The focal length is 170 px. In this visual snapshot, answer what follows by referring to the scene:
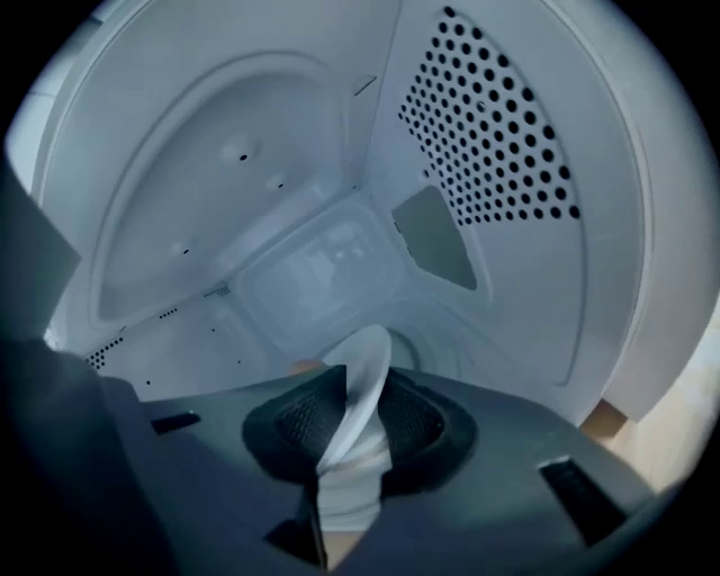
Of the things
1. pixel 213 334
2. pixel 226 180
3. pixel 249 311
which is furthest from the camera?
pixel 249 311

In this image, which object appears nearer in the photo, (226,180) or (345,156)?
(226,180)

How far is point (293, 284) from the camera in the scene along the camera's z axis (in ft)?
0.980

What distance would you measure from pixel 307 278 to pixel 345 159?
7.94 inches

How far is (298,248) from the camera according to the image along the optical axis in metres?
0.281

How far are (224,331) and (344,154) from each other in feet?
1.070

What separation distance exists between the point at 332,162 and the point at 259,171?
0.080 m

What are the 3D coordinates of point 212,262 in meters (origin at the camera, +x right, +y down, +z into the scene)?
(-0.207, -0.032, 0.193)

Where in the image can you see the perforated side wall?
(496, 134)

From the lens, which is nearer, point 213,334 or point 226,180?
point 226,180

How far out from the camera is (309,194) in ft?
0.648

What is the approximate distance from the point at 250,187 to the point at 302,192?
0.225ft

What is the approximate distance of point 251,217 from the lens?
17.4cm

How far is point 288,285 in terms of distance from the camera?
0.298m

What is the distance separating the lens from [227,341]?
245 mm

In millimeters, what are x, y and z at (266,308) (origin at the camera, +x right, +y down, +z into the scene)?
(-183, 46, 306)

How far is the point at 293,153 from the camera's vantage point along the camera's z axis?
122mm

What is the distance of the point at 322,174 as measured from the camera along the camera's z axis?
0.575 feet
